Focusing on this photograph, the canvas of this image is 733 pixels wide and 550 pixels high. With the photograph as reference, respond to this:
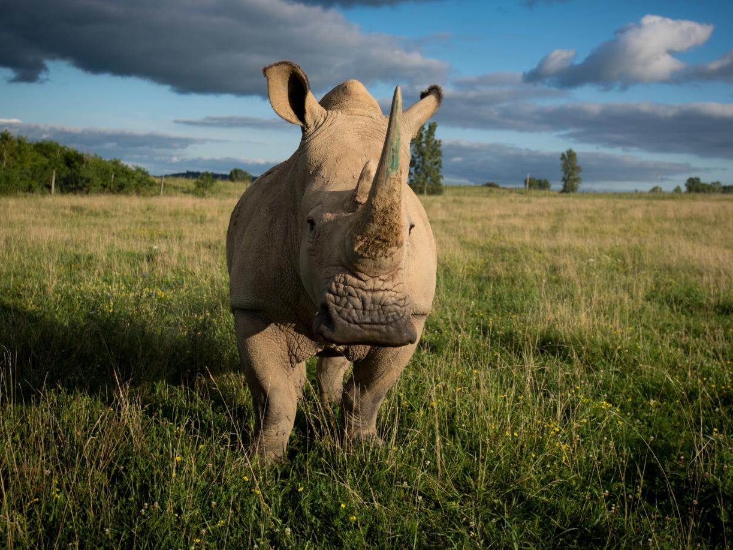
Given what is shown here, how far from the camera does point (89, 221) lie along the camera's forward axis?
638 inches

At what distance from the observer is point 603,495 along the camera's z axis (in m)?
3.12

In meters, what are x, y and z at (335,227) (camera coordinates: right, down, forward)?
(-0.14, -0.22, 2.40)

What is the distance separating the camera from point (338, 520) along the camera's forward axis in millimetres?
2867

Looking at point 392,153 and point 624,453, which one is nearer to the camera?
point 392,153

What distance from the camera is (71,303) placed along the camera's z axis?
22.2 ft

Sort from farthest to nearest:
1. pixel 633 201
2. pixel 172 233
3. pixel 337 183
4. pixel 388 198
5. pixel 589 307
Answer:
1. pixel 633 201
2. pixel 172 233
3. pixel 589 307
4. pixel 337 183
5. pixel 388 198

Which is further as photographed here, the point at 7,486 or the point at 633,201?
the point at 633,201

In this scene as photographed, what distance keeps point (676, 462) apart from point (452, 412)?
1.57 meters

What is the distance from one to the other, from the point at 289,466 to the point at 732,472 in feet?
9.44

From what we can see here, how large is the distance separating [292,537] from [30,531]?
1316 millimetres

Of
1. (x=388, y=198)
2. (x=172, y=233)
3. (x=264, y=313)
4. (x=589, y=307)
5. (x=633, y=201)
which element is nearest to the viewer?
(x=388, y=198)

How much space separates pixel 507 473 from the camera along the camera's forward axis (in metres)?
3.37

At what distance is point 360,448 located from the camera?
351 centimetres

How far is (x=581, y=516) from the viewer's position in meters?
3.01

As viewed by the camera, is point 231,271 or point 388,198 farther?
point 231,271

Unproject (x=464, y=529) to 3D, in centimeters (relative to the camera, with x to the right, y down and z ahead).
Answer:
(53, 138, 283)

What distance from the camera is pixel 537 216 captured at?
23.5 m

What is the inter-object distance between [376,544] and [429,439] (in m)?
1.00

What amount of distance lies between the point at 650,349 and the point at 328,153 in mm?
4751

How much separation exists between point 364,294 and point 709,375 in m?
4.68

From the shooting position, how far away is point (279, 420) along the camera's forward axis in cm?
334

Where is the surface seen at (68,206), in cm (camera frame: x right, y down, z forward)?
(-1146, -263, 2033)
